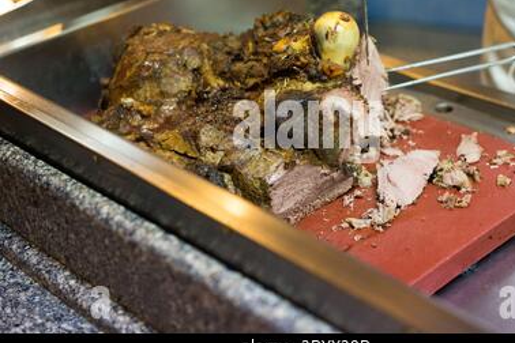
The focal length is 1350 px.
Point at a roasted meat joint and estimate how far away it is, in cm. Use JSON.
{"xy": [259, 106], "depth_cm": 158.2}
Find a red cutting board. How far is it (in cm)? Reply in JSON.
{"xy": [443, 229], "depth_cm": 148.5}
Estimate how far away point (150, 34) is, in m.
1.75
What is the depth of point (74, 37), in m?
1.86
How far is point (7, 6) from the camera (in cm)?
189.4
